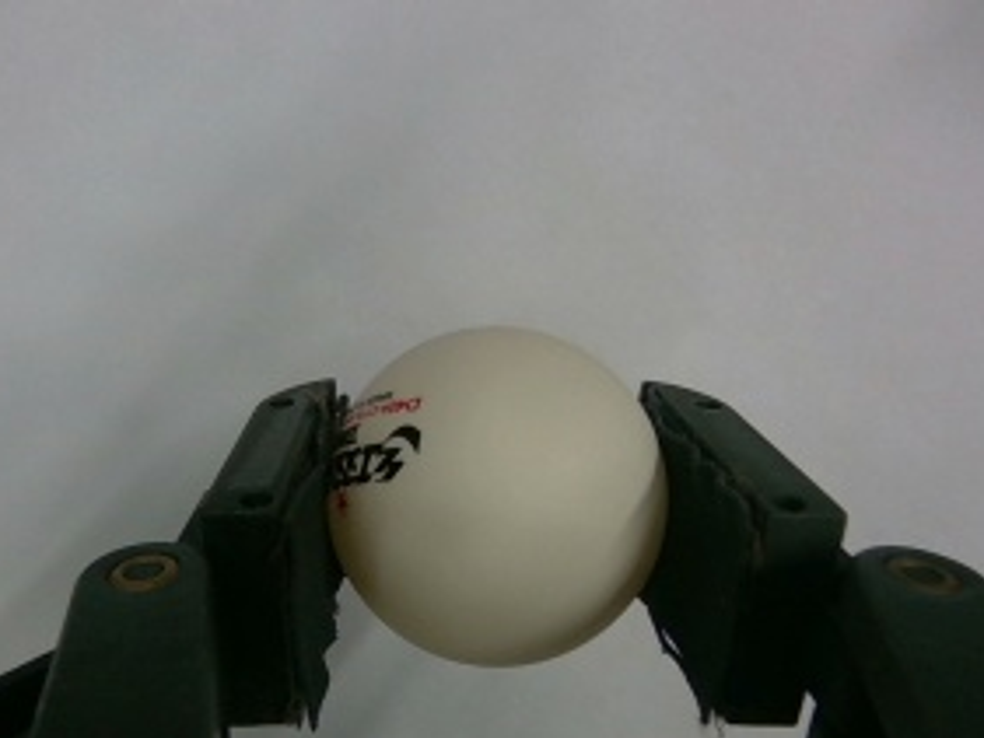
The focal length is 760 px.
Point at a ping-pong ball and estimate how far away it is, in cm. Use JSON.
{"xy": [502, 491], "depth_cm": 7.0}
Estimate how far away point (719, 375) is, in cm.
18.1
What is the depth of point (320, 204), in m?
0.18
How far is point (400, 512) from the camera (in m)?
0.07
